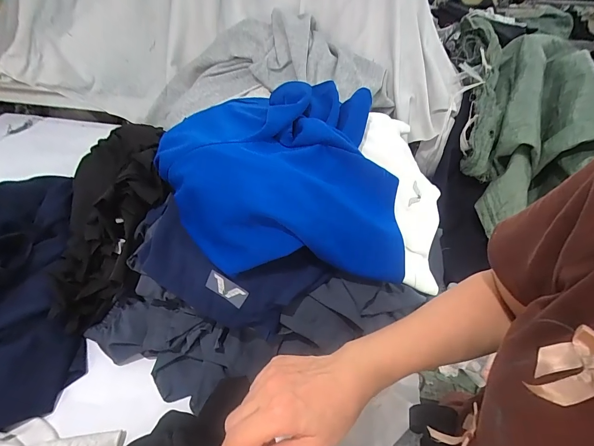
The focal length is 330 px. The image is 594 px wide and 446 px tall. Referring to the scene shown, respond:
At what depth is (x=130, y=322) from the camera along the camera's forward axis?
1.627 feet

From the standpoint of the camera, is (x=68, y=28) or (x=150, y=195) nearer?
(x=150, y=195)

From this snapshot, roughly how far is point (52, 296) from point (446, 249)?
0.88 metres

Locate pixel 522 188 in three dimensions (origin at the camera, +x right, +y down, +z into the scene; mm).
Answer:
(534, -83, 781)

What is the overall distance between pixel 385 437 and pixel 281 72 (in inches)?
28.96

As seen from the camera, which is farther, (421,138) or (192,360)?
(421,138)

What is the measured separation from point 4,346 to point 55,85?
893 millimetres

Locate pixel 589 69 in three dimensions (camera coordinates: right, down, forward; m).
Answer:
(0.749, -0.394, 0.844)

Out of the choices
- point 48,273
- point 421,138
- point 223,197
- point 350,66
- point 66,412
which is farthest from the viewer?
point 421,138

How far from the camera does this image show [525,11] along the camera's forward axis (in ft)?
5.96

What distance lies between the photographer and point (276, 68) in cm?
76.4

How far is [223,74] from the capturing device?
821 millimetres

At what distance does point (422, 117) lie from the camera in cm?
90.0

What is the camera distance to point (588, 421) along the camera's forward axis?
0.16 m

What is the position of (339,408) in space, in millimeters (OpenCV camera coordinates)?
(34, 147, 261)

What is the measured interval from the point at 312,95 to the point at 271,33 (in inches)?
11.74

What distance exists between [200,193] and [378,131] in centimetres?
35.6

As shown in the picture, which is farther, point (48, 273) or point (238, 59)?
point (238, 59)

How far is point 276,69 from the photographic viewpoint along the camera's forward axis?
766 mm

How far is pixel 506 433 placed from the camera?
201 mm

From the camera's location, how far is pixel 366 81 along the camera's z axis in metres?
0.79

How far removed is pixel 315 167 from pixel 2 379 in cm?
51.2

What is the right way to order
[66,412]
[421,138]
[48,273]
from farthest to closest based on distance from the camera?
[421,138] → [48,273] → [66,412]
